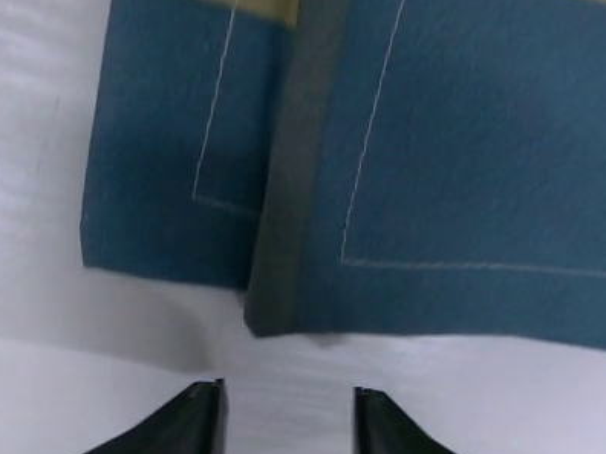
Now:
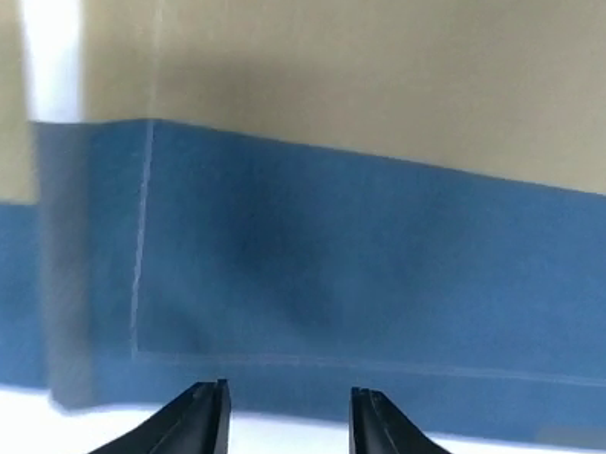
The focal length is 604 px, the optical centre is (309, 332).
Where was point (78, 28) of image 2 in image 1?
out of view
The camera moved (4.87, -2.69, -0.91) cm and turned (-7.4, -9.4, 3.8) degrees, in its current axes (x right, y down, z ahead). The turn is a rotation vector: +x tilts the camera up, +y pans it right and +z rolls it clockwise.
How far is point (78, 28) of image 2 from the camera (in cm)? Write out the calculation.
In image 1: out of view, so can't triangulate
Estimated depth ≈ 10.0 cm
